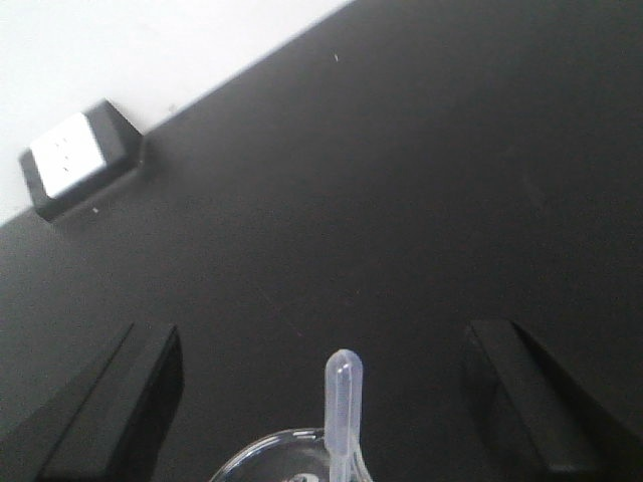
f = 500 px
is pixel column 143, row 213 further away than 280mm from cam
yes

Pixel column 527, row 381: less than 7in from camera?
yes

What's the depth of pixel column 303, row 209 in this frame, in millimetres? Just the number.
412

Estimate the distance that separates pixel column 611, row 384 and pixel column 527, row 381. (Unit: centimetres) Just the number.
16.8

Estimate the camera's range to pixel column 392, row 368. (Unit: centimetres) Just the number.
27.9

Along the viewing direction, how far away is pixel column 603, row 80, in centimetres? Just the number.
34.4

